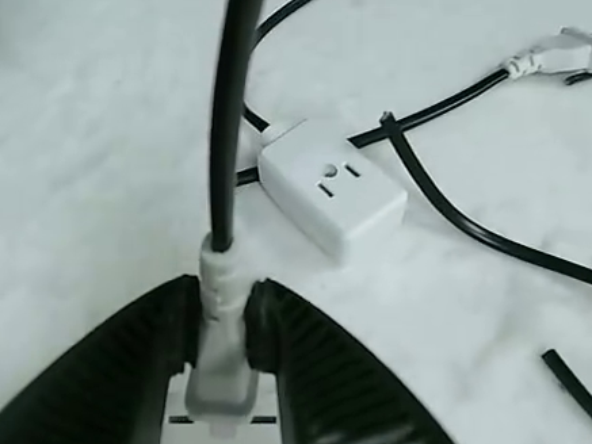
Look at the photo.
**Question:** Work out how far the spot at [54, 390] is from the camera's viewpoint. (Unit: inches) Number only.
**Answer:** 3.7

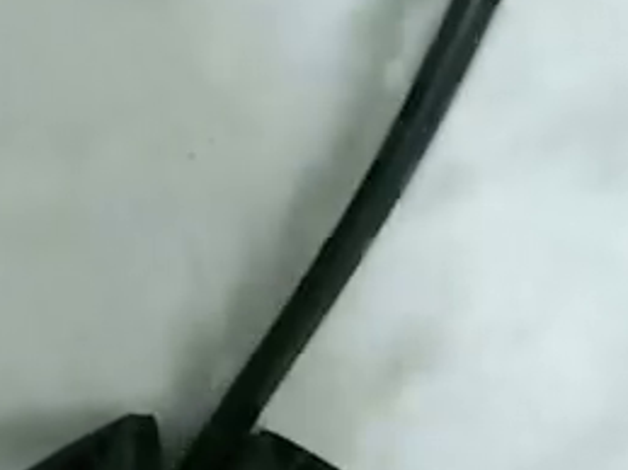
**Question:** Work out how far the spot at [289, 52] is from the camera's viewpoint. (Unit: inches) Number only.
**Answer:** 4.4

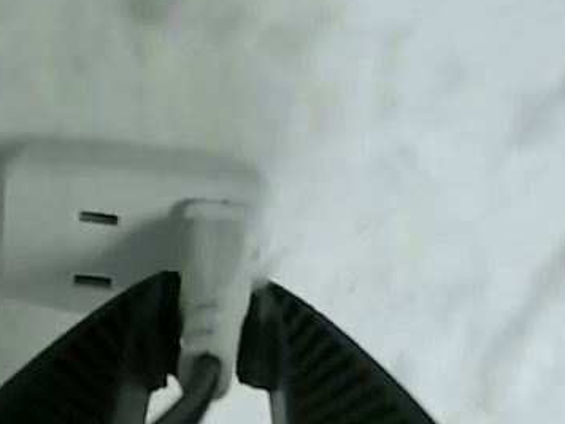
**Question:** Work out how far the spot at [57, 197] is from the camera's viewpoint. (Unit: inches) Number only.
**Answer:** 5.7

